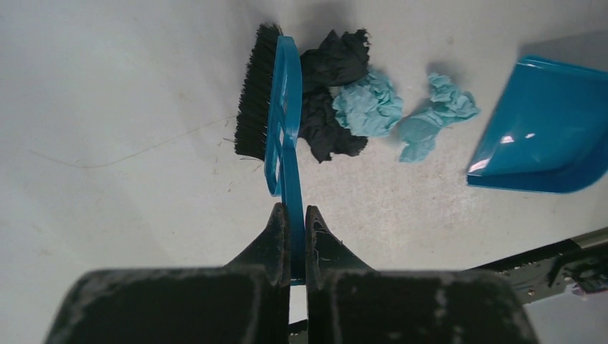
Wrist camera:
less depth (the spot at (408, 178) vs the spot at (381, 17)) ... the spot at (381, 17)
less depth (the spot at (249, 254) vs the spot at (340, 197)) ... the spot at (249, 254)
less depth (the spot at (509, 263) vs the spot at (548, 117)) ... the spot at (548, 117)
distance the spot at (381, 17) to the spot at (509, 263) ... 40.9 centimeters
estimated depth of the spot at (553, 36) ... 24.3 centimeters
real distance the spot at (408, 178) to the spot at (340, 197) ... 7.0 centimeters
